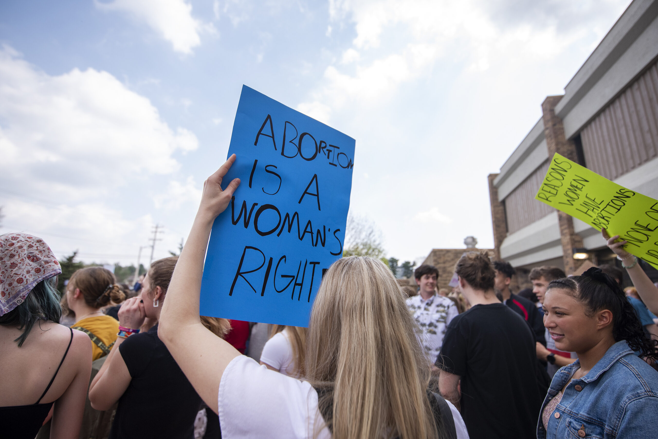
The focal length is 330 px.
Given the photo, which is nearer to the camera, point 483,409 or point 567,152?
point 483,409

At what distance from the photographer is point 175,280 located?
1021mm

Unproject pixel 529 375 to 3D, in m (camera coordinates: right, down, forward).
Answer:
(1.47, 1.15, 2.43)

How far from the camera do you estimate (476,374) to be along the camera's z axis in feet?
7.88

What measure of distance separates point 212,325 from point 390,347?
1.70 m

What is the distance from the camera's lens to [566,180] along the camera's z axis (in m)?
2.62

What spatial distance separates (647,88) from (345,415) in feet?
33.6

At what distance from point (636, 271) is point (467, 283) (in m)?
1.13

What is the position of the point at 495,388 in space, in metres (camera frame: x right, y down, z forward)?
(1.17, 1.18, 2.32)

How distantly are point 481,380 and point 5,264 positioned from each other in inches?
113

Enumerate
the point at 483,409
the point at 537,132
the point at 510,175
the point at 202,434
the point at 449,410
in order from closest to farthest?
the point at 449,410 → the point at 483,409 → the point at 202,434 → the point at 537,132 → the point at 510,175

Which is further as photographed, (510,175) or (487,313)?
(510,175)

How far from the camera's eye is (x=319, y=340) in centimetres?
112

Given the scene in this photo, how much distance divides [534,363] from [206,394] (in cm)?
256

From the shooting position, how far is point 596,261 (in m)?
9.98

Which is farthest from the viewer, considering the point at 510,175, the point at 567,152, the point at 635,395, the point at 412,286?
the point at 510,175

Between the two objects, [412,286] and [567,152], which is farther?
[567,152]

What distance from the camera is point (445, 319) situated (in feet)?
14.0

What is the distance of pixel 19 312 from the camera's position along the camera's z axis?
5.07 feet

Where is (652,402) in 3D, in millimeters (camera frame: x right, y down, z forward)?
(1354, 764, 1381)

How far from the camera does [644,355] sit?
5.36 ft

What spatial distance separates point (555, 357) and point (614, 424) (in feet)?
7.82

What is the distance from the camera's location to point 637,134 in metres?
7.89
